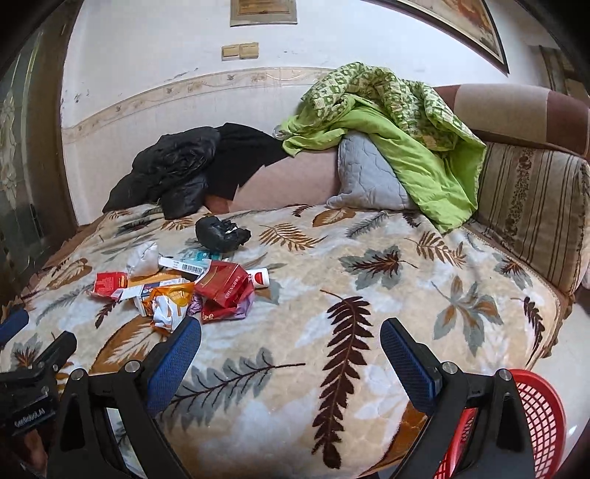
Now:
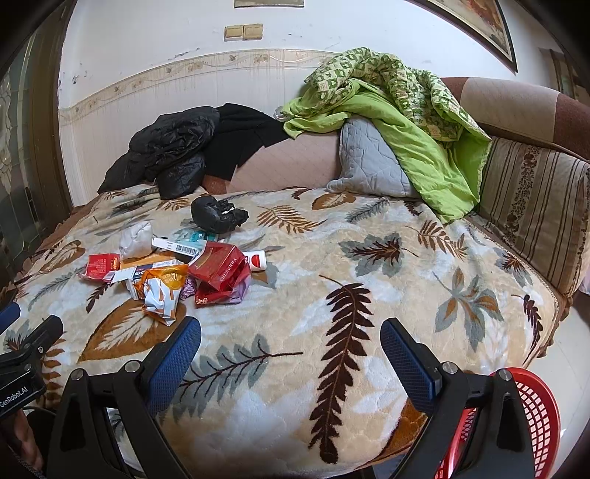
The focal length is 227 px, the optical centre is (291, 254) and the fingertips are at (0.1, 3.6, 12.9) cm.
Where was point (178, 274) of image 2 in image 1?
[185, 292]
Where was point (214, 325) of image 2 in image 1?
[221, 339]
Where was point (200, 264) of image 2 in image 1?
[206, 282]
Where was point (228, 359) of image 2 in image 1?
[233, 371]
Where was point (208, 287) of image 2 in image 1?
[214, 303]
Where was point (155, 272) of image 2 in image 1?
[163, 289]
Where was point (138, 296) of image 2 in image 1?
[146, 312]
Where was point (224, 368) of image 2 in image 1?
[230, 379]
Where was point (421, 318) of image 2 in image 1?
[420, 326]
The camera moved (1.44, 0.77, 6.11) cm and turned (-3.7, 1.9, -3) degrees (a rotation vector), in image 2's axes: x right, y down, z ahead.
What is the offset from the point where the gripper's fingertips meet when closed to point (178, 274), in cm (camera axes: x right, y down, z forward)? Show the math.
Match in image 1: (185, 292)
Lens distortion: too large to triangulate
Depth ~ 26.1 cm
Right of the camera ~ -14.3 cm
Down from the camera ~ 2.5 cm
Offset = (right, down, depth) - fingertips = (-14.3, 2.5, 26.1) - (0.1, 3.6, 12.9) = (-14.4, -1.1, 13.2) cm
Between the fingers? no
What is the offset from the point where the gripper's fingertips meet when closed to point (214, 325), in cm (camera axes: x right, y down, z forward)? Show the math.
Match in image 1: (221, 339)
Lens distortion: too large to triangulate
Depth ~ 24.5 cm
Right of the camera ~ -8.9 cm
Down from the camera ~ 8.2 cm
Offset = (right, down, depth) - fingertips = (-8.9, 8.2, 24.5) - (0.1, 3.6, 12.9) = (-9.0, 4.6, 11.6) cm
Between the fingers? no
